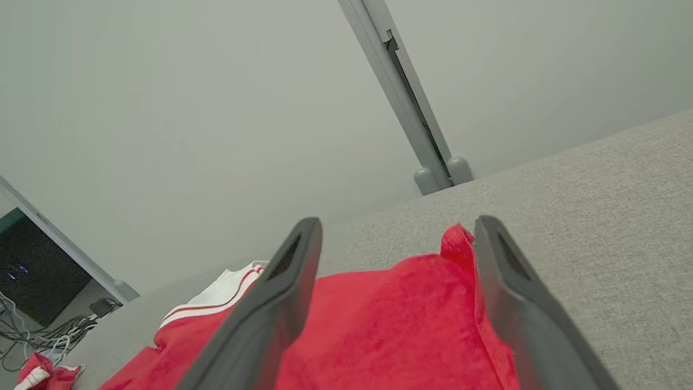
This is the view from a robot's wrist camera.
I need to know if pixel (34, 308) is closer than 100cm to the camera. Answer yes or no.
no
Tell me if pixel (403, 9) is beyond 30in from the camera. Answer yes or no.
no
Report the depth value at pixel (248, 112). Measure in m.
~0.772m
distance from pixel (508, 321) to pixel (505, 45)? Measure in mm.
~619mm
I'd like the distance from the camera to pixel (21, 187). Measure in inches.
~40.8in
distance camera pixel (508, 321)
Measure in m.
~0.081m
